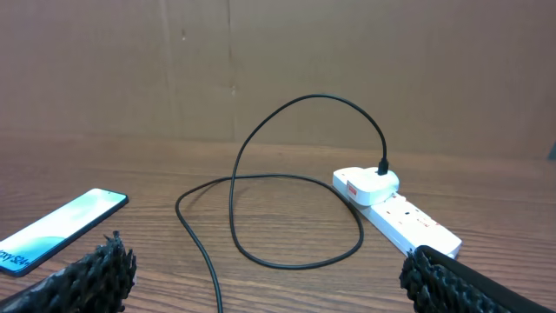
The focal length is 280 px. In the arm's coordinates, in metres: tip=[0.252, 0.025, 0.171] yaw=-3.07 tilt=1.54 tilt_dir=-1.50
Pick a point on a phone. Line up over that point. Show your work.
Phone: at (28, 248)
Going straight down, the gripper lands: below the image
Error right in the image ≈ -0.297 m
Error up in the image ≈ 0.179 m
Image right, in the arm's axes = (cos(yaw), sin(yaw)) = (cos(-3.07), sin(-3.07)) = (-0.997, -0.072)
Image up, in the arm's axes = (-sin(yaw), cos(yaw)) = (0.072, -0.997)
Move = error right × image right + error up × image up = -0.297 × (-0.997, -0.072) + 0.179 × (0.072, -0.997) = (0.309, -0.157) m
Goal = tip + move = (0.252, 0.025) + (0.309, -0.157) = (0.561, -0.132) m
Distance to move = √(0.309² + (-0.157)²) = 0.347 m
Lined up before the move (within 0.02 m)? 0.347 ≥ 0.02, so no
